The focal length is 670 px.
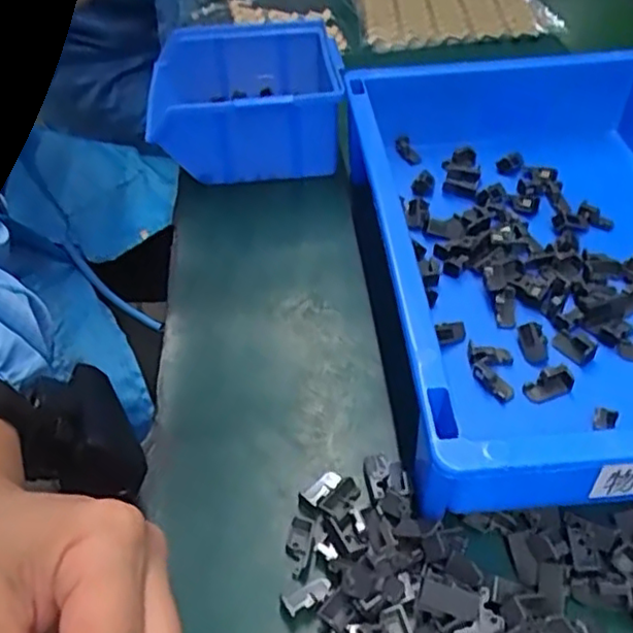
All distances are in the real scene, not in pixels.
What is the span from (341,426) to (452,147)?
0.755 feet

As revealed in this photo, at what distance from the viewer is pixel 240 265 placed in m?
0.417

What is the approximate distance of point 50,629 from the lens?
0.185 m

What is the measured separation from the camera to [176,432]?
0.330 meters

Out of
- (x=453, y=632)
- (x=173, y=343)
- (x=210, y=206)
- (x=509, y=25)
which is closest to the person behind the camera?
(x=453, y=632)

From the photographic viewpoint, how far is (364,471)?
0.304 meters

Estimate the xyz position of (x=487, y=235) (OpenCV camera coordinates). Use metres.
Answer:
(0.100, -0.047, 0.394)

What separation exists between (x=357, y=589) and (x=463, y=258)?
0.192 m

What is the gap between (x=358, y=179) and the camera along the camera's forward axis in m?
0.465

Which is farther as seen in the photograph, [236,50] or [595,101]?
[236,50]

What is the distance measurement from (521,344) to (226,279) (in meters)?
0.176

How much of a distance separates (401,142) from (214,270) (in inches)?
6.28

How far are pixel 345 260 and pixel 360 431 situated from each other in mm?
132

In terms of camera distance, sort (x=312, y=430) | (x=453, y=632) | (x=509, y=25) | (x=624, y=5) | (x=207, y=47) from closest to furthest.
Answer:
(x=453, y=632)
(x=312, y=430)
(x=207, y=47)
(x=509, y=25)
(x=624, y=5)

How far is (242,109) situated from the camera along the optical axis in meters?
0.431

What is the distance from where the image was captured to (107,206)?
2.411ft

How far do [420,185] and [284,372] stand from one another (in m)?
0.159

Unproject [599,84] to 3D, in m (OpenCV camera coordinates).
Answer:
(0.187, -0.154, 0.445)

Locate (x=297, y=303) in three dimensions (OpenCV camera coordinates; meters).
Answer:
(-0.011, -0.008, 0.399)

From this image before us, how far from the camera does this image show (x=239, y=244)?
0.431m

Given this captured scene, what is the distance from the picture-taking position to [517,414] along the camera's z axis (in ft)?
1.033

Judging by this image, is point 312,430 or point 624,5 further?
point 624,5

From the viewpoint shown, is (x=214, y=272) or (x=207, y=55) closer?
(x=214, y=272)
